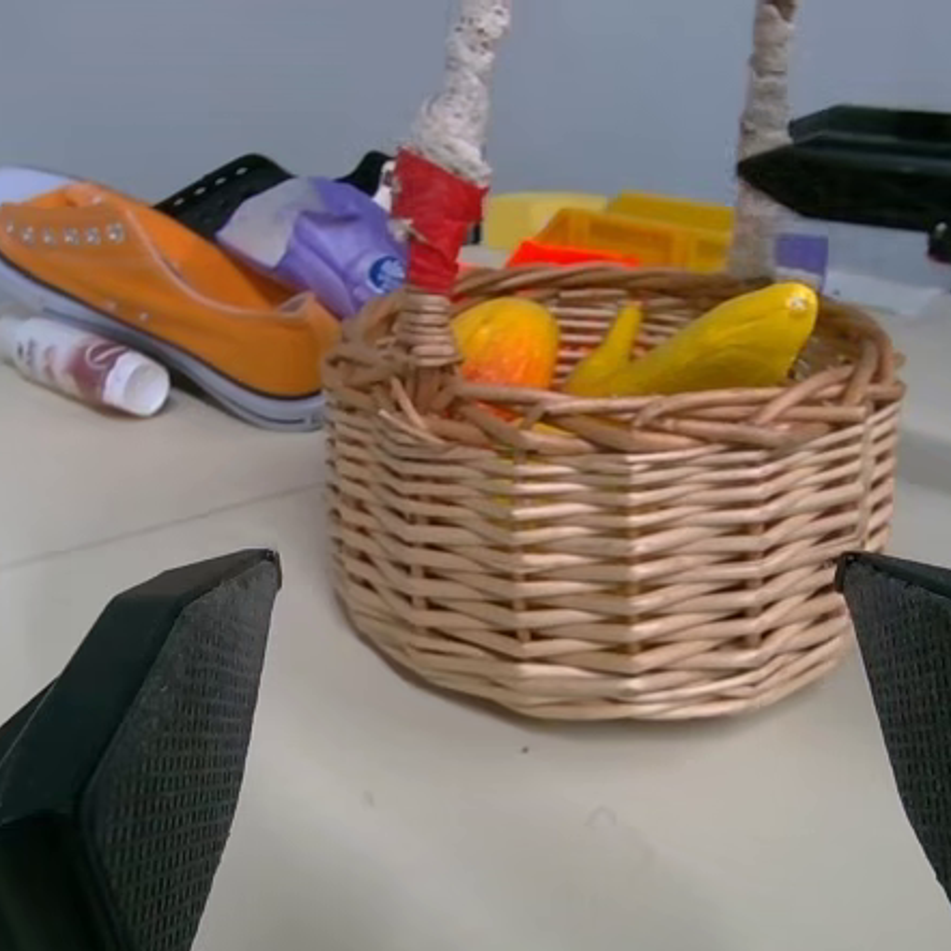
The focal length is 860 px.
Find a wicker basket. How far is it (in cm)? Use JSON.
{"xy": [554, 554], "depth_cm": 23.0}
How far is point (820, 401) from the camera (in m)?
0.232
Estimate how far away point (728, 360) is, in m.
0.290
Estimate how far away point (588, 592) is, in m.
0.232
